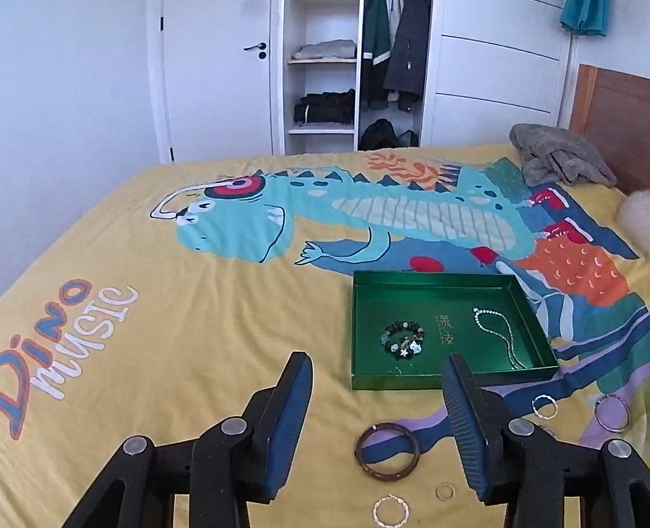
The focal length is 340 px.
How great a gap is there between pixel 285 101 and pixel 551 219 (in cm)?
136.5

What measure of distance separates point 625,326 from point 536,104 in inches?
56.42

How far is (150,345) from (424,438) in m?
0.435

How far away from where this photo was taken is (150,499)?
5.7cm

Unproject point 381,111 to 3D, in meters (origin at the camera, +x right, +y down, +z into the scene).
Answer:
(0.301, -0.872, 1.814)

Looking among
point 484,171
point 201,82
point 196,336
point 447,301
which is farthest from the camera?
point 201,82

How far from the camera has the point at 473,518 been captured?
27.2 centimetres

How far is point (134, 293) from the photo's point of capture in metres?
0.611

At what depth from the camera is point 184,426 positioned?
15.23 inches

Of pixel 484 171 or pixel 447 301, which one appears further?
pixel 484 171

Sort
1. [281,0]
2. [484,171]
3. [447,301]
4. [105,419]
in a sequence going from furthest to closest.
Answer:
1. [281,0]
2. [484,171]
3. [447,301]
4. [105,419]

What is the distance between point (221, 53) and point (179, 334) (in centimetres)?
212.6

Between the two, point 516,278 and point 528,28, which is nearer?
point 516,278

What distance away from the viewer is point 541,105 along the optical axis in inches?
53.74

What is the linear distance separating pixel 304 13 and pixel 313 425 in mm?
2104

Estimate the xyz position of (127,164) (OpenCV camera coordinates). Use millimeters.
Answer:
(-1387, -674, 2030)

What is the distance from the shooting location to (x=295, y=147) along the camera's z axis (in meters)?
1.802

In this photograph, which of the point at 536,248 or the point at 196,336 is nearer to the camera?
the point at 196,336

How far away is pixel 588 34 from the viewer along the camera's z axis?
95.0cm

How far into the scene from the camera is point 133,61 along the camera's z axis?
1806 mm

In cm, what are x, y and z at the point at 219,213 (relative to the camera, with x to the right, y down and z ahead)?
(-28.1, -13.1, 87.0)

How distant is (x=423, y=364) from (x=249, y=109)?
217.0cm

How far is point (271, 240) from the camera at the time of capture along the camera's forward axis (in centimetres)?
74.5
